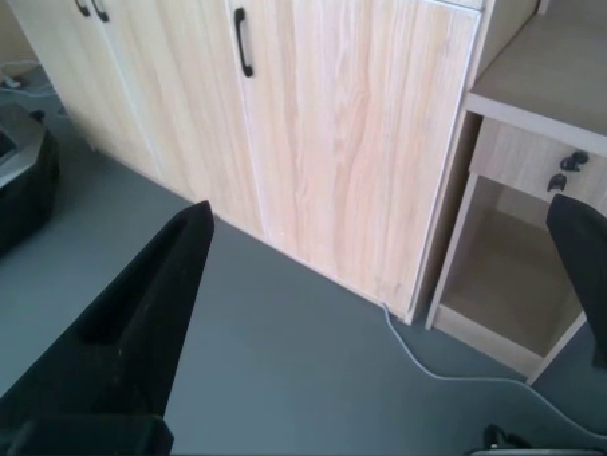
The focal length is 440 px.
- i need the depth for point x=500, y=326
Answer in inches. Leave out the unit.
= 38.3
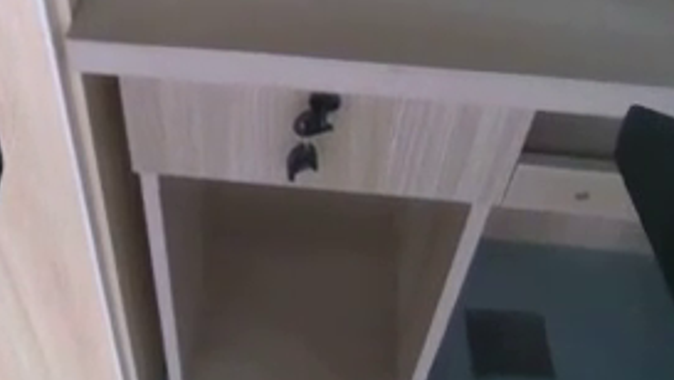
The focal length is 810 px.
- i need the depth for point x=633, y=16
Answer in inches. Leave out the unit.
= 23.1
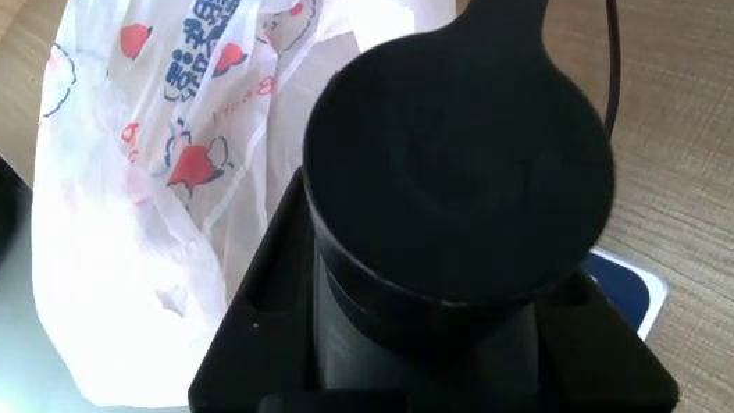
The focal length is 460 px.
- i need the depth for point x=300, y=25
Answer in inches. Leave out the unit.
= 13.5
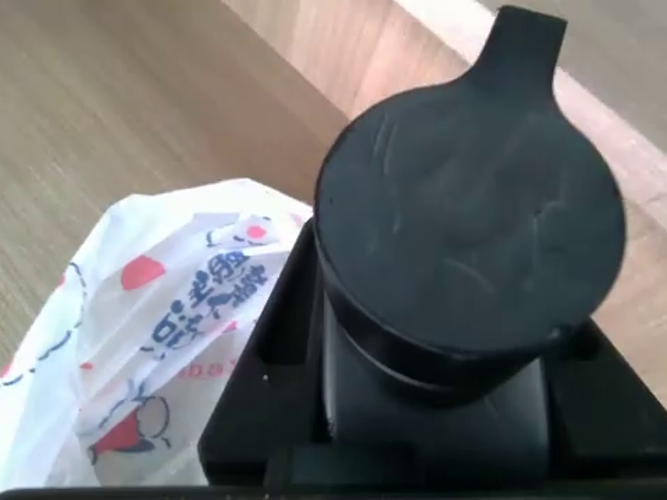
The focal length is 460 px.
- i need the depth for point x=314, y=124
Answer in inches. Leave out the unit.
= 19.2
